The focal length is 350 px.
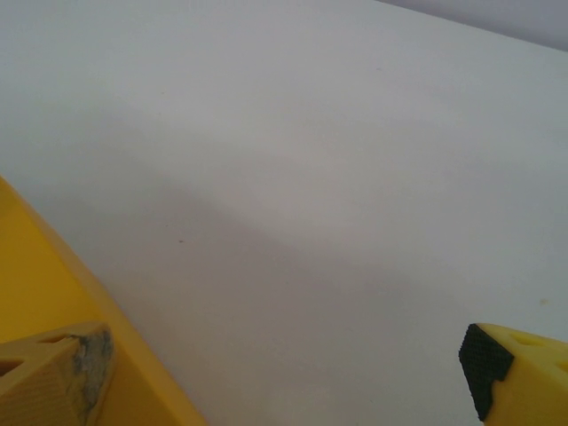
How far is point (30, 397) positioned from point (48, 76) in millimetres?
341

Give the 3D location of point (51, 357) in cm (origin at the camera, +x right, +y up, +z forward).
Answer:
(-4.9, -3.1, 7.2)

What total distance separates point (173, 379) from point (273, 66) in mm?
271

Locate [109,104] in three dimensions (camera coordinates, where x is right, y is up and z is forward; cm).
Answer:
(-15.2, 9.4, 29.7)

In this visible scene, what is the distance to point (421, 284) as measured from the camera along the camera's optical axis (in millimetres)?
218

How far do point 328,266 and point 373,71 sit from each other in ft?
0.656

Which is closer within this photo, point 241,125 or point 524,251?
point 524,251

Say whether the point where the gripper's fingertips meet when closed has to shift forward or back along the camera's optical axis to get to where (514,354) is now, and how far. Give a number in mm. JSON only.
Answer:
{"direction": "back", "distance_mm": 20}

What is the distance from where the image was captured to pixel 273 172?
0.858 ft

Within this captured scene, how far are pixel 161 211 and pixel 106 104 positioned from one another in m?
0.127

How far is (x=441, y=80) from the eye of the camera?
1.037ft

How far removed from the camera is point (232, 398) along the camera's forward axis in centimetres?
18.6

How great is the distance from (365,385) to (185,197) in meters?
0.168

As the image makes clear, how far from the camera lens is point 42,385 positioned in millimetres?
69

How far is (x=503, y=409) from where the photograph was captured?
0.255 feet

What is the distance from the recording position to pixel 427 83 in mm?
313

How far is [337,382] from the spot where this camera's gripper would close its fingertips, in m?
0.116

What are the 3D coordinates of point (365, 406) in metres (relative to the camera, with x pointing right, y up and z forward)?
(0.042, -0.104, 0.184)

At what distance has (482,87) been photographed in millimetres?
312

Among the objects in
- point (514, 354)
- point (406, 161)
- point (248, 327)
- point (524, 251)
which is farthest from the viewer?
point (406, 161)

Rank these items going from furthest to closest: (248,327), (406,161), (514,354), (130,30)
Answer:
1. (130,30)
2. (406,161)
3. (248,327)
4. (514,354)

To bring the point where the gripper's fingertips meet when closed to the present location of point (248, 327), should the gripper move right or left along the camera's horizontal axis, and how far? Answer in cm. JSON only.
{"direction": "left", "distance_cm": 2.3}

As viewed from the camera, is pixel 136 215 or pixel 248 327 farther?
pixel 136 215

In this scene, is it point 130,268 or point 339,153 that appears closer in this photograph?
point 130,268

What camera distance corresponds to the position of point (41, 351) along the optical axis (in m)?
0.075

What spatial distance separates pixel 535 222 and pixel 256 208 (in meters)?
0.197

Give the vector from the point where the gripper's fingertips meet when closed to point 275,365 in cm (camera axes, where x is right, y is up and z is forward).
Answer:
(-0.7, -5.0, 10.1)
